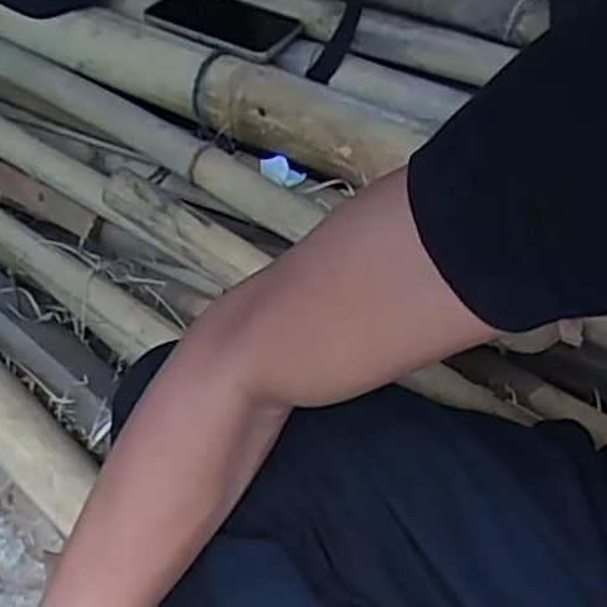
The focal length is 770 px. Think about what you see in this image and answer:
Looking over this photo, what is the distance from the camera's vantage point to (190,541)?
0.38 m

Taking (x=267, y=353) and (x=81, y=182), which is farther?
(x=81, y=182)

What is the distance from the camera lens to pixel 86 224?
2.566ft

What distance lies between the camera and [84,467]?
0.55 m

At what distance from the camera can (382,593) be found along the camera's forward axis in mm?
429

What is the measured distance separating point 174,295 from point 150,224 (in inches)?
4.67

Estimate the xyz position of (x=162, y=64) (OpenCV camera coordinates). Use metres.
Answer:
(-0.147, -0.249, 0.788)

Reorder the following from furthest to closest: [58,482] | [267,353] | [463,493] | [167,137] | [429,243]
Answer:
1. [167,137]
2. [58,482]
3. [463,493]
4. [267,353]
5. [429,243]

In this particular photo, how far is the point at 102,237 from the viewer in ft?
2.61

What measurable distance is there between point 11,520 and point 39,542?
0.098ft

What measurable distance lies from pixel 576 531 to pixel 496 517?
0.04m

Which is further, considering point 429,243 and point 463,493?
point 463,493

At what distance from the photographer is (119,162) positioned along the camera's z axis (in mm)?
829

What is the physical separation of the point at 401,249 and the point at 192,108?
544mm

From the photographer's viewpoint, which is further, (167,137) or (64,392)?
(167,137)

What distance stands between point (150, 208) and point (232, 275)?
9.9 centimetres

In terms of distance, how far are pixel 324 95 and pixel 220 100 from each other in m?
0.10

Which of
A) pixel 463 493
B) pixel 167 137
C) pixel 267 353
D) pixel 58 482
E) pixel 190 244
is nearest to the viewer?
pixel 267 353

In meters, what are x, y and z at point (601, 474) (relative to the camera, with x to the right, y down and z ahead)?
(0.180, 0.103, 0.474)

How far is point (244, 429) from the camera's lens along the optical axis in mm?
380

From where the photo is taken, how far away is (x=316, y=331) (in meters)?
0.33

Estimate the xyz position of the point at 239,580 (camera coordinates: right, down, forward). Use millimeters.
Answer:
(-35, 149, 414)

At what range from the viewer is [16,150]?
0.80 m
